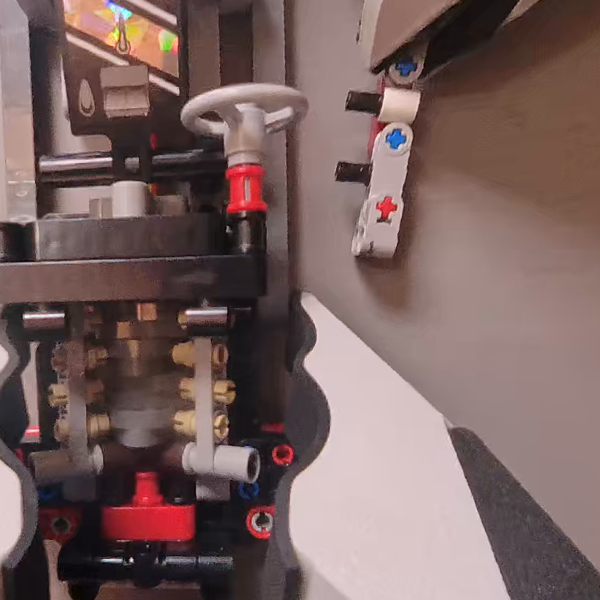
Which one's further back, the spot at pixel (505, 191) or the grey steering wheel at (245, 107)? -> The spot at pixel (505, 191).
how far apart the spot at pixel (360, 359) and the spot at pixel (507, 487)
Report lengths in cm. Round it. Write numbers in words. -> Three centimetres.
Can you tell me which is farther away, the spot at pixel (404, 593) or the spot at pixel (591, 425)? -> The spot at pixel (591, 425).
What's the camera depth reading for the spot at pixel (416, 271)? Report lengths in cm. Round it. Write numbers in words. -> Seventeen centimetres.
